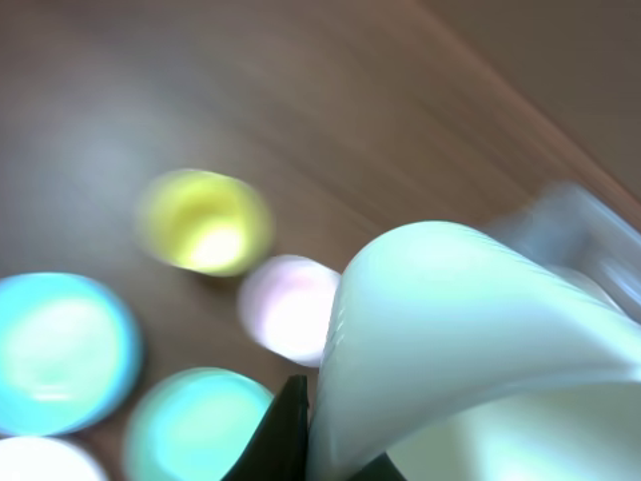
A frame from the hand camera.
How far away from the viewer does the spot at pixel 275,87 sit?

The camera is 430 millimetres from the spot at pixel 275,87.

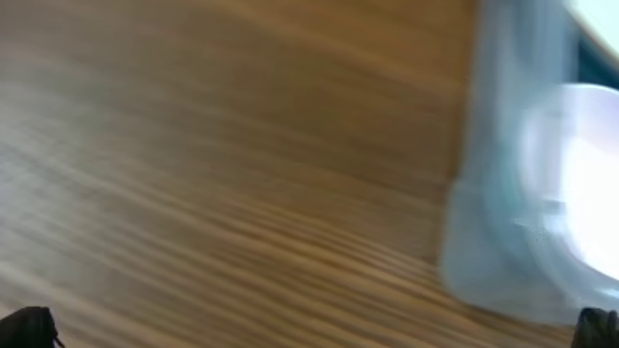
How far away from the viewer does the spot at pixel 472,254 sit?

The camera is 303 millimetres from the spot at pixel 472,254.

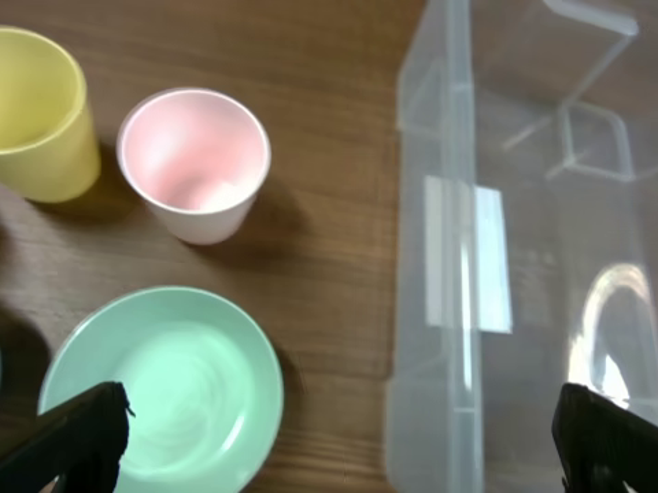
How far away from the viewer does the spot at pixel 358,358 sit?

The camera is 308 millimetres from the spot at pixel 358,358.

